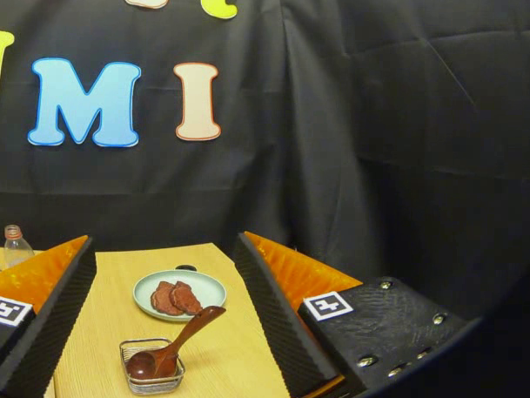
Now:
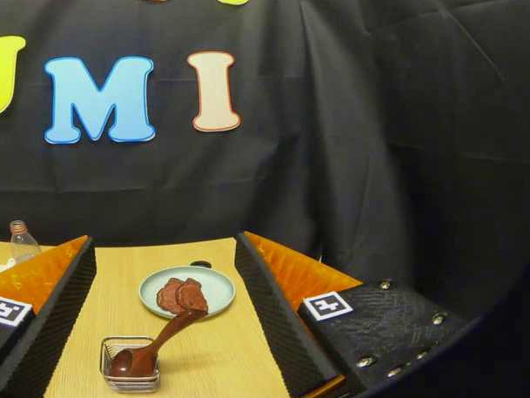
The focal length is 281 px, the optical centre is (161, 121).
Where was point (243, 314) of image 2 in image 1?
[240, 315]
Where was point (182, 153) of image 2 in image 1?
[163, 160]
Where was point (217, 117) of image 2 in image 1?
[198, 126]
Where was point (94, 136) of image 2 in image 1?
[78, 139]
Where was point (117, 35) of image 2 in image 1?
[107, 39]
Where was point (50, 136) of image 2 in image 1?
[33, 137]
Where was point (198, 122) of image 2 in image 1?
[181, 130]
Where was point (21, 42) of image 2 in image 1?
[9, 38]
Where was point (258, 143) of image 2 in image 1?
[237, 153]
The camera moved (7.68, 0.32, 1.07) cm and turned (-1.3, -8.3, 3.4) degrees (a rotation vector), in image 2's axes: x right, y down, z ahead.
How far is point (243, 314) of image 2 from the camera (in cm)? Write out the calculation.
Match in image 1: (240, 315)
Lens distortion: too large to triangulate
Depth ~ 37.9 cm
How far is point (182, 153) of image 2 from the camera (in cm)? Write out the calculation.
Match in image 1: (163, 160)
Lens distortion: too large to triangulate
Depth ~ 86.3 cm
